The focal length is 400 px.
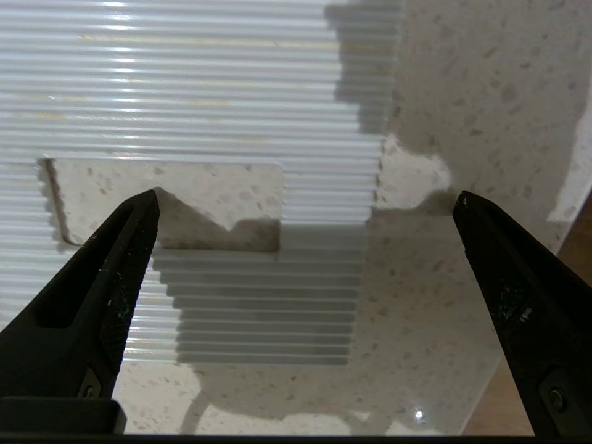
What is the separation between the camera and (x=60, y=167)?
0.117 m

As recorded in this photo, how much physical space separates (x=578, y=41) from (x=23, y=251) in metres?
0.175

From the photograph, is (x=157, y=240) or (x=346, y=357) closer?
(x=157, y=240)

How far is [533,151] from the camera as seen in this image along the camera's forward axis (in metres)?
0.122

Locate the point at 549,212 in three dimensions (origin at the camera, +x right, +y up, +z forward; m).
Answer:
(0.080, 0.003, 0.131)

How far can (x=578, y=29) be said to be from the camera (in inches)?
4.27

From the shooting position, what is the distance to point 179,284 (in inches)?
5.37

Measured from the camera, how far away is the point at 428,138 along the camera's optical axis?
0.390 ft

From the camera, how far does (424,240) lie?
134 millimetres

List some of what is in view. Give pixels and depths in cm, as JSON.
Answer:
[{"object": "white ribbed sheet", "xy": [156, 93], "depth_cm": 10.9}]

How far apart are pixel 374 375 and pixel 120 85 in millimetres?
134

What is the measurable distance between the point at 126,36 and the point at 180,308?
8.7 cm

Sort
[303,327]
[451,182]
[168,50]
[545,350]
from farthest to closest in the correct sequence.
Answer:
[303,327], [451,182], [168,50], [545,350]

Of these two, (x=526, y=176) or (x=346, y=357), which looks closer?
(x=526, y=176)

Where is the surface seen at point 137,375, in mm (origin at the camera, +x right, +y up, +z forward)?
(-62, -60, 154)

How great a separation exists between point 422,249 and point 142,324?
0.101 metres

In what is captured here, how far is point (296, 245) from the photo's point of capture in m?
0.132

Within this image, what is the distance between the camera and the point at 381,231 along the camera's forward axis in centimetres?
13.1
